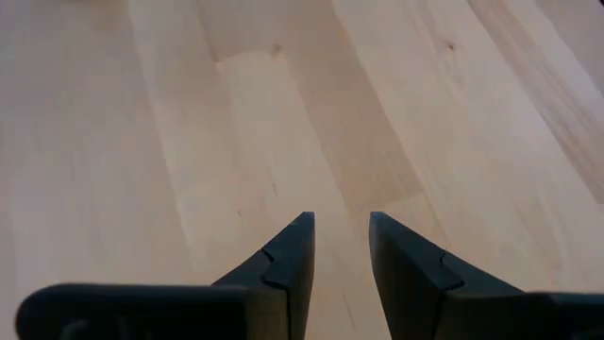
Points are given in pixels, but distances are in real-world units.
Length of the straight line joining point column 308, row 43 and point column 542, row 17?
About 17.7 centimetres

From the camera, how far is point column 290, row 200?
About 18.5 centimetres

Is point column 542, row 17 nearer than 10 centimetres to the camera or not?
No

